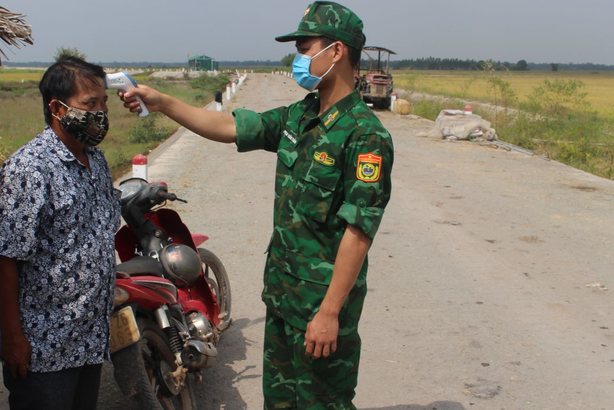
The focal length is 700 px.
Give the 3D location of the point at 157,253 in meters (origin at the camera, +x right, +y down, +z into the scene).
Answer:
(-0.83, 0.27, 3.86)

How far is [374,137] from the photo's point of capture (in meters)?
2.58

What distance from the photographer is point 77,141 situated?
246cm

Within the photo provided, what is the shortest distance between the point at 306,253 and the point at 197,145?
12.7m

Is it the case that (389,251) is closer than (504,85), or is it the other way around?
(389,251)

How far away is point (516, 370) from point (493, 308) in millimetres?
1105

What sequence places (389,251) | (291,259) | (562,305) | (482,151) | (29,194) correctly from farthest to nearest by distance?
(482,151), (389,251), (562,305), (291,259), (29,194)

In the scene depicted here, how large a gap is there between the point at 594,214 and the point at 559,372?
16.3 ft

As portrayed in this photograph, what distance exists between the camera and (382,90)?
2665cm

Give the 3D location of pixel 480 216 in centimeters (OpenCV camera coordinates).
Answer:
(208, 14, 862)

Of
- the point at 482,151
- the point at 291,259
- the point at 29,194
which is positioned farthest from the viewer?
the point at 482,151

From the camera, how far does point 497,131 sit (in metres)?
18.3

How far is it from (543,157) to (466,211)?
5526 millimetres

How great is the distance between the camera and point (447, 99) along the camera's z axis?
104ft

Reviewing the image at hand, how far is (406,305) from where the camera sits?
547 centimetres

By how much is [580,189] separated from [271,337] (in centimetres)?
864

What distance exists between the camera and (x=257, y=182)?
10561mm

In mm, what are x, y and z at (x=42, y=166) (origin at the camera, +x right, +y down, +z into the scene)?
(-869, -126, 2266)

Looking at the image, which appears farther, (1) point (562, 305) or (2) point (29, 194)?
(1) point (562, 305)

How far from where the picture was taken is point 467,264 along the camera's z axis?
6.59 meters

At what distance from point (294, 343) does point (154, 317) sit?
963mm

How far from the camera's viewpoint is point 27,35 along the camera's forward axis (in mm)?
3005

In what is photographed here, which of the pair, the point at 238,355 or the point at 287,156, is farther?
the point at 238,355
